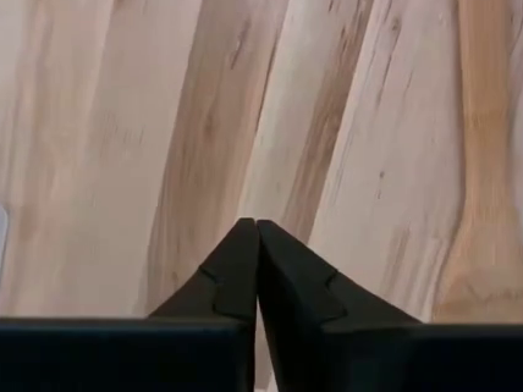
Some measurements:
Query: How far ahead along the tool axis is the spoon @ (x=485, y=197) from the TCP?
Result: Along the gripper's pointing direction, the spoon @ (x=485, y=197) lies ahead of the fingertips by 11.5 centimetres.
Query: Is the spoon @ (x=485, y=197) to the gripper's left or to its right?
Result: To bring the tool in line with the spoon @ (x=485, y=197), nudge it right.
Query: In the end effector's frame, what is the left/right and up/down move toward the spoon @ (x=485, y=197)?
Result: Aligning the claw with the spoon @ (x=485, y=197) in gripper coordinates takes 14.5 centimetres to the right and 3.4 centimetres down.
